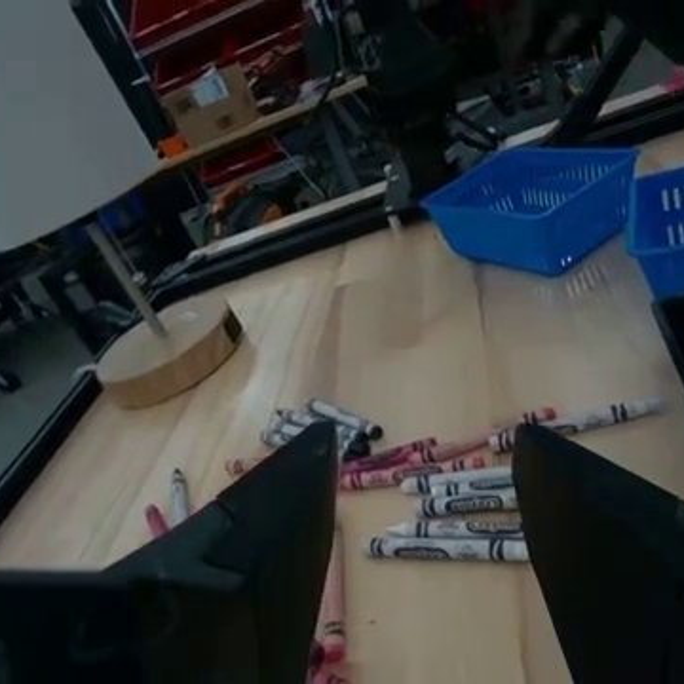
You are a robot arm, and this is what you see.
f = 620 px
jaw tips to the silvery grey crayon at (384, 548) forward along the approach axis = 154 mm.
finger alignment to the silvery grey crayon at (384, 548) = Left: 6 mm / down: 141 mm.
